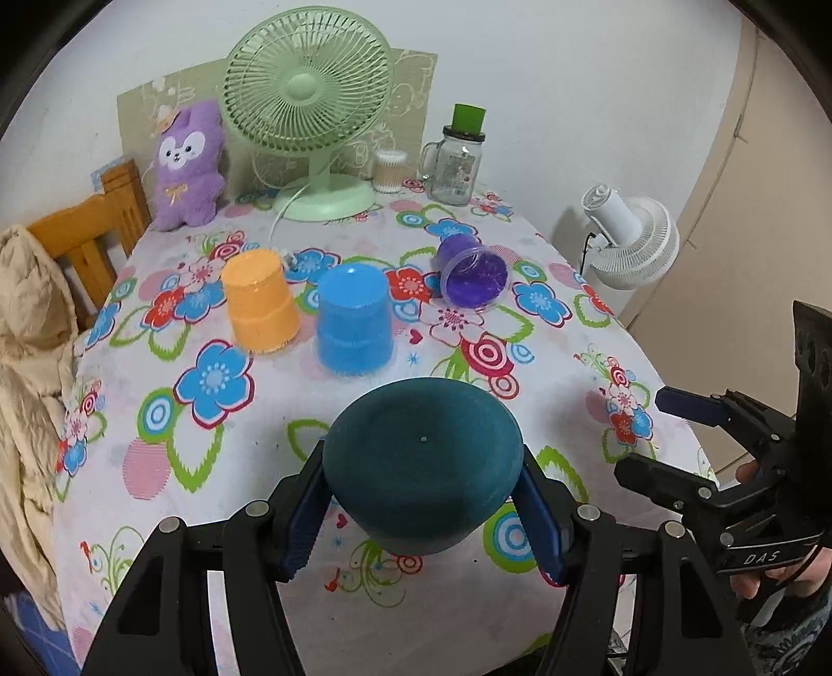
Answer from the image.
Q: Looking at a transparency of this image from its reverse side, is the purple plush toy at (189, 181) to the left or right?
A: right
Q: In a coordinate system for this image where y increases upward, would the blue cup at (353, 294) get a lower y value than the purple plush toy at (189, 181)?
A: yes
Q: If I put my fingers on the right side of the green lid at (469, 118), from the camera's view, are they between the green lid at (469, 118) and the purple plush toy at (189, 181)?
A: no
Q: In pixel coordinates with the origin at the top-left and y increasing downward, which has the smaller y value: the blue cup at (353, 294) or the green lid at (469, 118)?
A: the green lid
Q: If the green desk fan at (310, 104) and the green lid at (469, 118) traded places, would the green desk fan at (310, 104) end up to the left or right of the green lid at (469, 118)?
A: right
